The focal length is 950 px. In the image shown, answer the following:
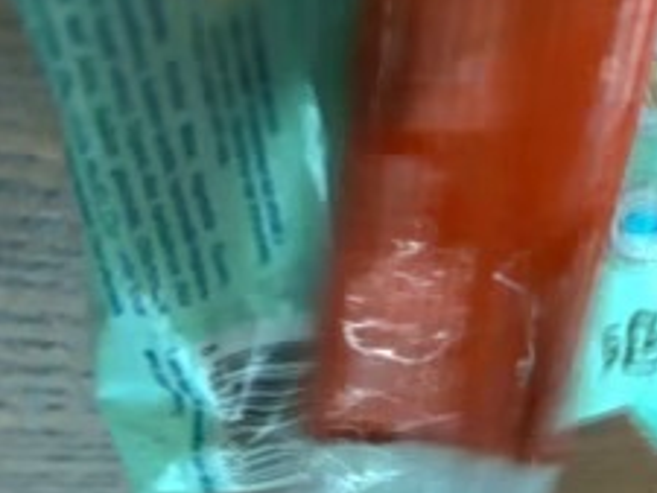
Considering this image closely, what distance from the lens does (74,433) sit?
14.0cm

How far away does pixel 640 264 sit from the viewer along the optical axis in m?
0.113

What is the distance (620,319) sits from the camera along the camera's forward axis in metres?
0.116

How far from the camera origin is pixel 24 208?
0.121 m
